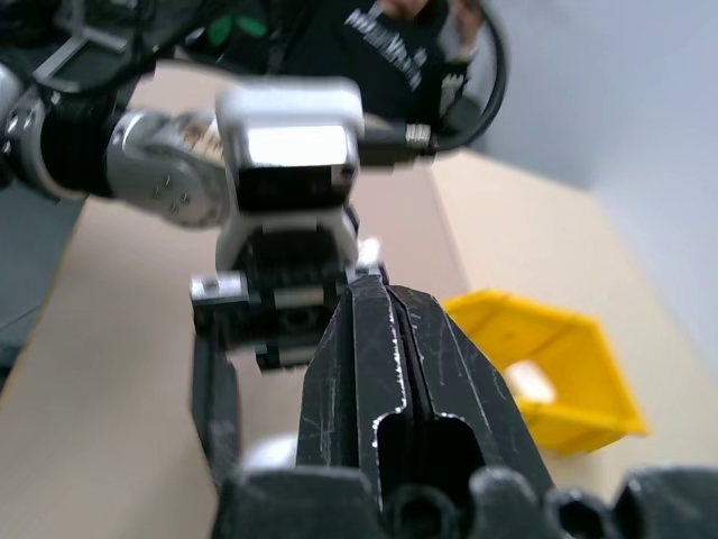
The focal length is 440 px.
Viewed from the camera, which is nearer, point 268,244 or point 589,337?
point 268,244

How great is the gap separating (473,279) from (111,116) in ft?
1.34

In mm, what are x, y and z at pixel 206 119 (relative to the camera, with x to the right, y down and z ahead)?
(-80, -81, 241)

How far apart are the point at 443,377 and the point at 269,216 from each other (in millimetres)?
104

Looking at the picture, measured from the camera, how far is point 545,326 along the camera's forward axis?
16.48 inches

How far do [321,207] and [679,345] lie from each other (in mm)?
693

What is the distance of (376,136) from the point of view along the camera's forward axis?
15.4 centimetres

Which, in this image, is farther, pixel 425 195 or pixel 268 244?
pixel 425 195

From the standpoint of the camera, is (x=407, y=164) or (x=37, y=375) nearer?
(x=407, y=164)

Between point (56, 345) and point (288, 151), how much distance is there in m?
0.26

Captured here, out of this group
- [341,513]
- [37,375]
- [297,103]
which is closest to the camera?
[341,513]

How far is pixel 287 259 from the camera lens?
16.9cm

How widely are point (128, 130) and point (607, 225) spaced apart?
81.0cm

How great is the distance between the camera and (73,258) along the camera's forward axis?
338 millimetres

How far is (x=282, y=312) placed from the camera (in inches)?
6.67

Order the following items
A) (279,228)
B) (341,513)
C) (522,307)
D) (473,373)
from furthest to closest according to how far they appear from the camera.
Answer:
(522,307), (279,228), (473,373), (341,513)

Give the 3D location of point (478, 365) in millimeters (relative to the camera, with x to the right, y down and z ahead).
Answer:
(19, 15, 67)

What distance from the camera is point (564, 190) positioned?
849 mm

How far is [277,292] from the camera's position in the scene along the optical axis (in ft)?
0.53

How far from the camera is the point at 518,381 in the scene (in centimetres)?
41.3

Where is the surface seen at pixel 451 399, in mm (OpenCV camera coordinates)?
(13, 18, 61)

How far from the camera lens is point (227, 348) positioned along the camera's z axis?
161 millimetres

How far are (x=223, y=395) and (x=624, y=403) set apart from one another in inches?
14.75
